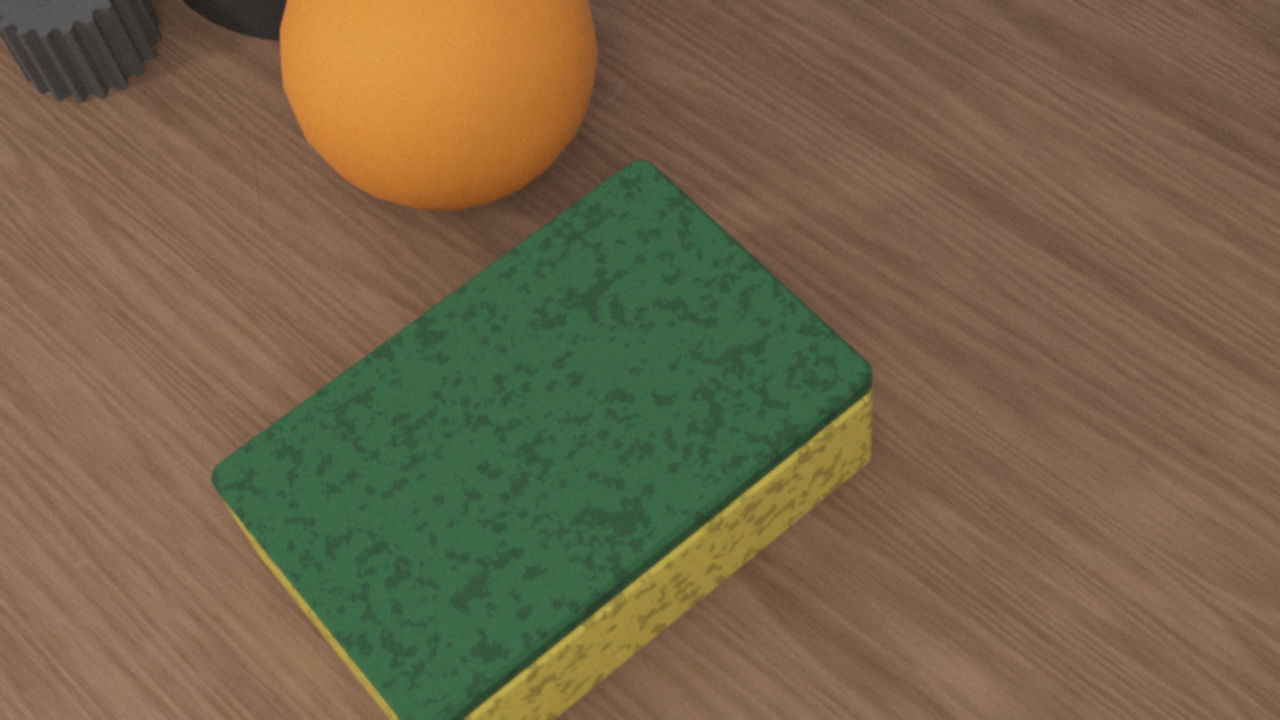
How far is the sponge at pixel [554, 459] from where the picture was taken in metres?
0.34 meters from the camera.
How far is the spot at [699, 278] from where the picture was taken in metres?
0.36 meters from the camera.
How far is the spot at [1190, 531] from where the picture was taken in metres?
0.36 meters from the camera.
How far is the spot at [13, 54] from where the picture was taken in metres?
0.44 meters from the camera.
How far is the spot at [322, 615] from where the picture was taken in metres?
0.33 meters from the camera.
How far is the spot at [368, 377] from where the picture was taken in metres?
0.35 meters from the camera.
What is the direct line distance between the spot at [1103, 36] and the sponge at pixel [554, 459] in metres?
About 0.17 meters apart.
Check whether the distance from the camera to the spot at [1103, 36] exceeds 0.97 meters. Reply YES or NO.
NO.
